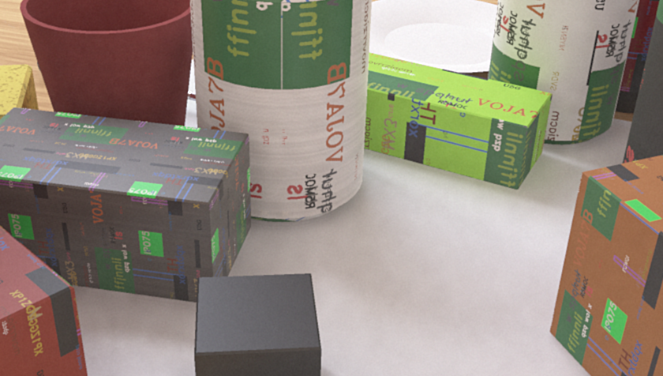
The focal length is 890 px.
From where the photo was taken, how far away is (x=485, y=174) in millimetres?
491

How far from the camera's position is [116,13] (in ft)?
1.668

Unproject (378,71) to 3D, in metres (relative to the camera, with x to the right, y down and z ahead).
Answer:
(0.028, -0.068, 0.521)

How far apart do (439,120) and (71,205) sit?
207mm

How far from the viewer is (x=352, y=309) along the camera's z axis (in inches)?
15.59

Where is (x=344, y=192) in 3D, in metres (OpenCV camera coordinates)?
(0.007, 0.002, 0.456)

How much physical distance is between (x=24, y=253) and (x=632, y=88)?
40.5 centimetres

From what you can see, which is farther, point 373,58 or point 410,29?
point 410,29

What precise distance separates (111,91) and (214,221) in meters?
0.112

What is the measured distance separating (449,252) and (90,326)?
0.566 ft

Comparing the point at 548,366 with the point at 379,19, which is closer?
the point at 548,366

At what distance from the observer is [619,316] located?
1.108 ft

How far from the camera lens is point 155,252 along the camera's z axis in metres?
0.385

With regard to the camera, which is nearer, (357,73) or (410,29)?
(357,73)

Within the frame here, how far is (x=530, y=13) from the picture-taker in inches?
19.52

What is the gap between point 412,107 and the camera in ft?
1.619

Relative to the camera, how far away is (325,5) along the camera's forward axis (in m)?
0.393
